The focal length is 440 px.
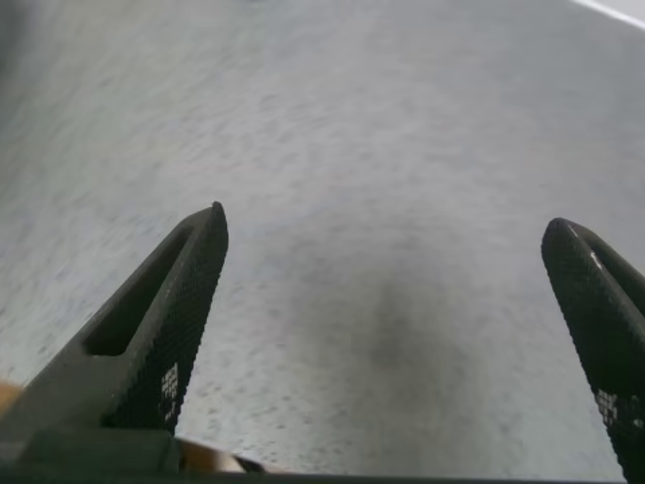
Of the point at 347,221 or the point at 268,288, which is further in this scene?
the point at 347,221

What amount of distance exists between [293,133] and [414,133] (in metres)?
0.109

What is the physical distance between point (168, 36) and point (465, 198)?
29.6 centimetres

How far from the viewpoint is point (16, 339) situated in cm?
29.5

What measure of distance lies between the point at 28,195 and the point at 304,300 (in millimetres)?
214

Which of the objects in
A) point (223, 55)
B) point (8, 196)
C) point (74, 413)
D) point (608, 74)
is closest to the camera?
point (74, 413)

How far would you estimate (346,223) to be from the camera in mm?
353

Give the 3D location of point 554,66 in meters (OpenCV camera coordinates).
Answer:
(0.246, -0.186, 0.447)

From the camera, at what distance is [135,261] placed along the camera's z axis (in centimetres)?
32.1

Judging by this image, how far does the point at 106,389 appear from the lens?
0.073 m

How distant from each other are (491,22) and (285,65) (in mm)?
232

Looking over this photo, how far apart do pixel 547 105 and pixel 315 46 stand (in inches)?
9.40

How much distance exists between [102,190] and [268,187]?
122mm

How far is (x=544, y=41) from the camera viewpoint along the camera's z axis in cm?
45.7

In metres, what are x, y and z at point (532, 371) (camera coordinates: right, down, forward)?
(0.166, 0.102, 0.332)

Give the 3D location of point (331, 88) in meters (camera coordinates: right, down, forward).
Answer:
(0.009, -0.139, 0.396)

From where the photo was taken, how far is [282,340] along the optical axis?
0.316 metres

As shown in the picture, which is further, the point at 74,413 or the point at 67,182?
the point at 67,182

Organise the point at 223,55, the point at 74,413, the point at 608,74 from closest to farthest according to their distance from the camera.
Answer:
the point at 74,413, the point at 223,55, the point at 608,74

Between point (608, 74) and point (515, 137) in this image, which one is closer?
point (515, 137)

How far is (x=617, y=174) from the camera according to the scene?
410mm

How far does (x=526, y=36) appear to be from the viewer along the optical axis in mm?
455

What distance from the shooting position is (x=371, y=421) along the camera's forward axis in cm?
30.6
